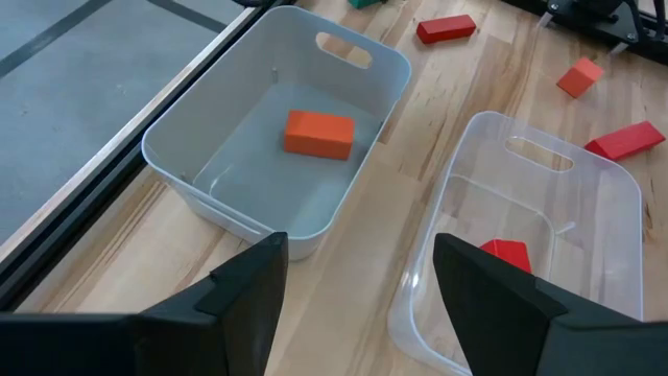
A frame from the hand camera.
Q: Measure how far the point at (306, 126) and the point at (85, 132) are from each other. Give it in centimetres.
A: 132.8 cm.
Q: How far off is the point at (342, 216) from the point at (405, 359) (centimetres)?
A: 12.6 cm.
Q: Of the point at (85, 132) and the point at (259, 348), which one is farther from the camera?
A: The point at (85, 132).
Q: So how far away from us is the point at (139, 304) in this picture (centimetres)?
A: 25.0 cm.
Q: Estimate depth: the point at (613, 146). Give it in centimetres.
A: 37.5 cm.
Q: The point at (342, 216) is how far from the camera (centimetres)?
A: 30.6 cm.
